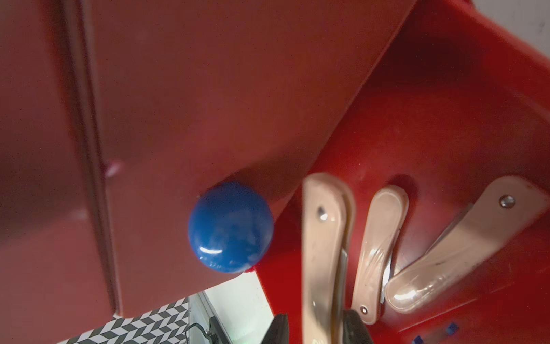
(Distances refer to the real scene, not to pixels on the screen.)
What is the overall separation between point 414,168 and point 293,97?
0.096 m

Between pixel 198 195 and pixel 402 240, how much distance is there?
4.93 inches

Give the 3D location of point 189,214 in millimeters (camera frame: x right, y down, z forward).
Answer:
(-32, 15, 88)

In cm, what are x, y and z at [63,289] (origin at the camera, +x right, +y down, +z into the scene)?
(-7.7, 4.0, 8.8)

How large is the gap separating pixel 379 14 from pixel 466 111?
77 mm

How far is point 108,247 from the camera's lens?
0.083m

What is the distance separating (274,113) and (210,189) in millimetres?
34

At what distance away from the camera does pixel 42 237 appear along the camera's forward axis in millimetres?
69

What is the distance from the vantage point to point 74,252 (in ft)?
0.255

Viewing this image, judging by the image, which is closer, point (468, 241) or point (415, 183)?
point (468, 241)

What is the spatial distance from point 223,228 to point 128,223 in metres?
0.031

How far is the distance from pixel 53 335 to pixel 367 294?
0.168m

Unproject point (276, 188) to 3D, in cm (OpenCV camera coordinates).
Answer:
(0.1, 0.7, 10.2)

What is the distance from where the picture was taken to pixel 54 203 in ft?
0.209

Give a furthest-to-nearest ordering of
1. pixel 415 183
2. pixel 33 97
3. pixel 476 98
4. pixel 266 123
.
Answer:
pixel 415 183
pixel 476 98
pixel 266 123
pixel 33 97

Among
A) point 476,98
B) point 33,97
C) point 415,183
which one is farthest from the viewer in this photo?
point 415,183

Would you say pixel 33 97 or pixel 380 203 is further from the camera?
pixel 380 203

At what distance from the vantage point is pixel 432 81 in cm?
11.6

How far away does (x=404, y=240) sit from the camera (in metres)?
0.137

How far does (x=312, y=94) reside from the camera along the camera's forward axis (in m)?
0.075

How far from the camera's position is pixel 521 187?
93 millimetres

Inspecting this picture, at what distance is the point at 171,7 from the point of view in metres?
0.047

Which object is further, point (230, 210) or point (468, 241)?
point (468, 241)
